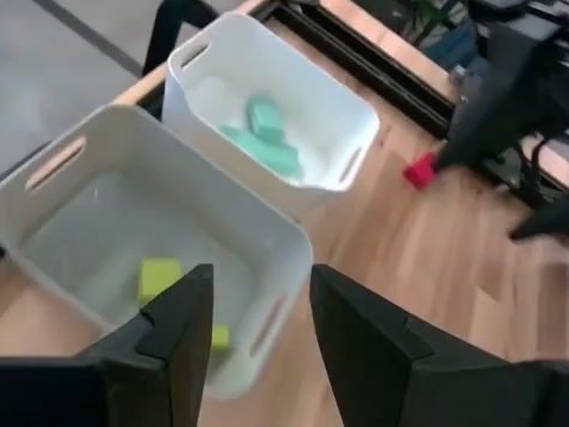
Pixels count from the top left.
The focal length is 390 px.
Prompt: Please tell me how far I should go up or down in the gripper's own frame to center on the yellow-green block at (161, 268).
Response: Down by 8.4 centimetres

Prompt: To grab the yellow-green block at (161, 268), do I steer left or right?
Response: Left

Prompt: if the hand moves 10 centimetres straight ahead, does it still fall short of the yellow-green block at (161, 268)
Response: Yep

